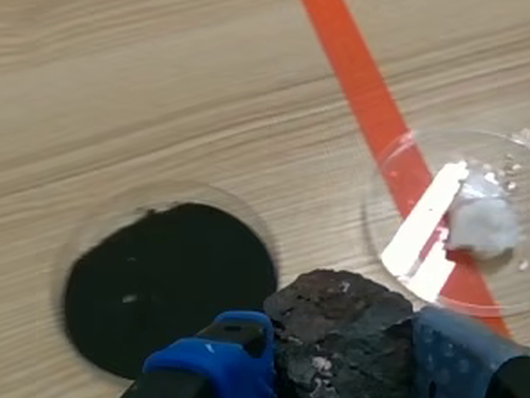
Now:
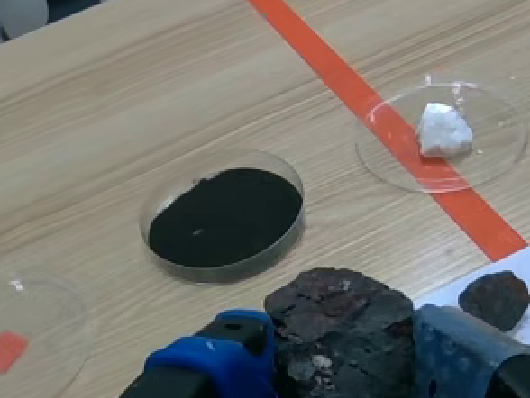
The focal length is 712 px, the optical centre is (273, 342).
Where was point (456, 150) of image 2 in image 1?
[494, 255]
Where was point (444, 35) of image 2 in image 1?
[511, 48]
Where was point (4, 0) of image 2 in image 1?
out of view
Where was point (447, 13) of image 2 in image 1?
[522, 12]
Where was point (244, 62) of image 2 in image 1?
[239, 20]
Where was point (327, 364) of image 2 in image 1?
moved
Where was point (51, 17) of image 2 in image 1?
out of view
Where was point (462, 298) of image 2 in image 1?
out of view
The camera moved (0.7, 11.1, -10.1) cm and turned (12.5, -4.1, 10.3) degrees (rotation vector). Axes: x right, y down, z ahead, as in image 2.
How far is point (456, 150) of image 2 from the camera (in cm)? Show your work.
In image 1: (494, 255)
Lens distortion: small
Corrected for the turn = (494, 255) rotated by (-12.5, 4.1, -10.3) degrees = (543, 367)
Disparity in y = 367 − 150 = 217 px
Pixels from centre = 367 − 342 = 25 px
Depth = (focal length × move down − pixels from centre × move ahead) / disparity = (712 × 11.1 − 25 × (-10.1)) / 217 = (7903.2 − (-252.5)) / 217 = 8155.7 / 217 = 37.6 cm
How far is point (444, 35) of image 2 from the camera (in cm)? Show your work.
In image 1: (511, 48)
Lens distortion: small
Corrected for the turn = (511, 48) rotated by (-12.5, 4.1, -10.3) degrees = (509, 172)
Disparity in y = 172 − 35 = 137 px
Pixels from centre = 172 − 342 = -170 px
Depth = (focal length × move down − pixels from centre × move ahead) / disparity = (712 × 11.1 − (-170) × (-10.1)) / 137 = (7903.2 − 1717) / 137 = 6186.2 / 137 = 45.2 cm
